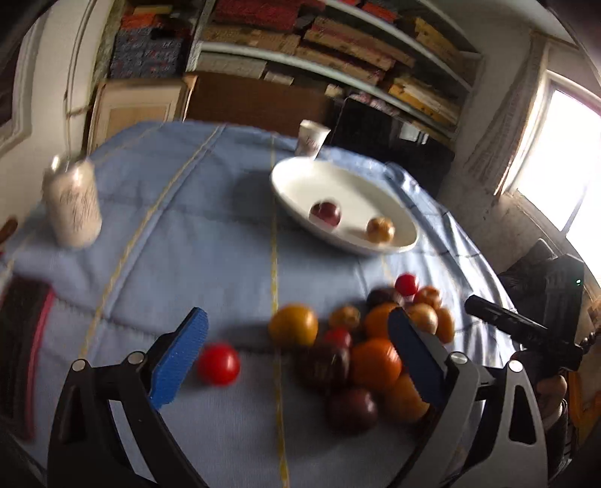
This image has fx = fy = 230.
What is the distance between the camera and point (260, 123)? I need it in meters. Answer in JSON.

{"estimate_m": 1.172}

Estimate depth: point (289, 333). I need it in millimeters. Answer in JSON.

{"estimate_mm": 162}

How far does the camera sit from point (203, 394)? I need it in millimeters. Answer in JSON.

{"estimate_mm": 128}

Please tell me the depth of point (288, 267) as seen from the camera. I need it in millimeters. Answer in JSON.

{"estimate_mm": 249}

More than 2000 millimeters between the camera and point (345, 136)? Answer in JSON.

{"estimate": false}

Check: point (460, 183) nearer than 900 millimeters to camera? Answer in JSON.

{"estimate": false}

